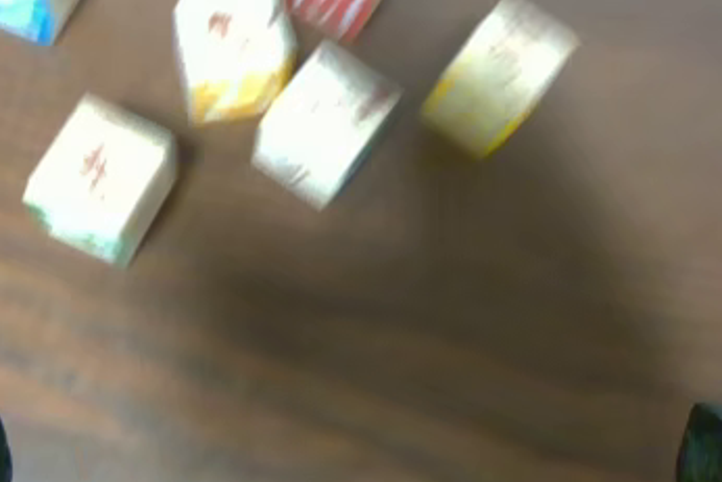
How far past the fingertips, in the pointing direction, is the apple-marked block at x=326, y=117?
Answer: roughly 0.129 m
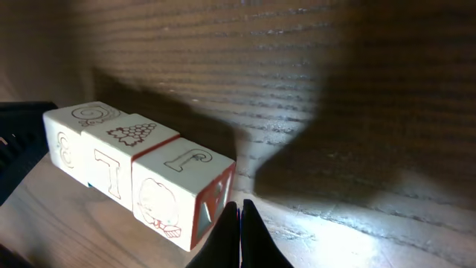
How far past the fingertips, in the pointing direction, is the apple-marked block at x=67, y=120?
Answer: roughly 0.030 m
